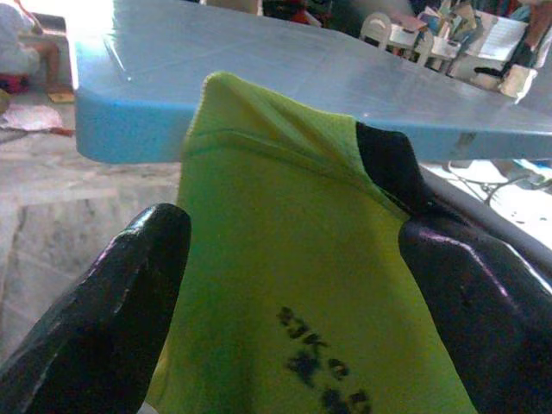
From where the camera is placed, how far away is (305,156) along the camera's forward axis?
11.1cm

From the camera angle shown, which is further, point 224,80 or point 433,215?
point 224,80

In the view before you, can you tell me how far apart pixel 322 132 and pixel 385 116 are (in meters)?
0.320

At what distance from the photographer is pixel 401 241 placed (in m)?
0.097

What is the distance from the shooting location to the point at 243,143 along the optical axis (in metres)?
0.125

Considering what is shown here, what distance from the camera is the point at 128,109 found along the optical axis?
0.800 feet

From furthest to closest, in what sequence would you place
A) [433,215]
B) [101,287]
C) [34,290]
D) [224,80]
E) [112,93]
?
[34,290] > [112,93] > [224,80] > [433,215] > [101,287]

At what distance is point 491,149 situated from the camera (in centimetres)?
50.5

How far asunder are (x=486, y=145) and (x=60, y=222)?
1265 millimetres

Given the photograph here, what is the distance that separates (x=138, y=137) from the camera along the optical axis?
0.849 ft

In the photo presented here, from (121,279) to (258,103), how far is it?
0.076 meters

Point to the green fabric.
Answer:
(293, 260)

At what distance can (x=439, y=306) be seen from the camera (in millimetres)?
79

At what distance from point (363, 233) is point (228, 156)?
57mm

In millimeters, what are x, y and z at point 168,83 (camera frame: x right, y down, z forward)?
(-92, -103, 289)

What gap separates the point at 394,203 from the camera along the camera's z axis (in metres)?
0.098

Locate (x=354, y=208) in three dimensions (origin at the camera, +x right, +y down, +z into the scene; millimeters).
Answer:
(24, 1, 110)

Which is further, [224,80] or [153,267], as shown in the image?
[224,80]
